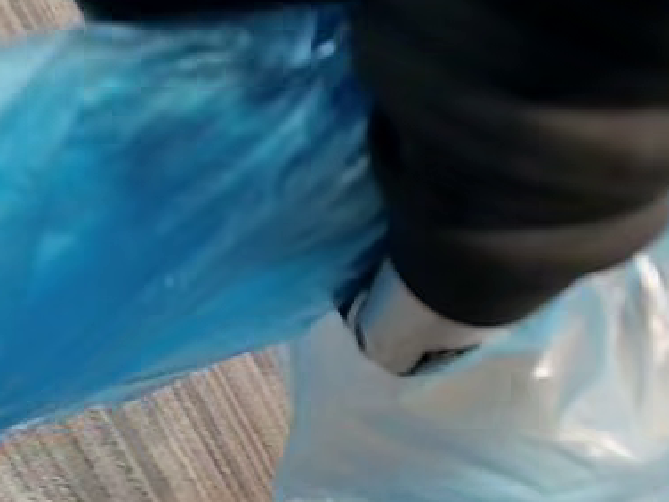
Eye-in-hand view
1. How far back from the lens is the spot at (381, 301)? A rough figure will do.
3 inches.
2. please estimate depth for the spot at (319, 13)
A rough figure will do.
3 inches.
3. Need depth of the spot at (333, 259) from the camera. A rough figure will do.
3 inches.
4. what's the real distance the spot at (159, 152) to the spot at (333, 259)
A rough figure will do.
1 inch.
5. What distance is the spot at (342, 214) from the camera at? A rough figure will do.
3 inches.
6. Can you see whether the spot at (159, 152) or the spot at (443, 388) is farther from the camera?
The spot at (443, 388).
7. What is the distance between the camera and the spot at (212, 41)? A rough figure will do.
3 inches.
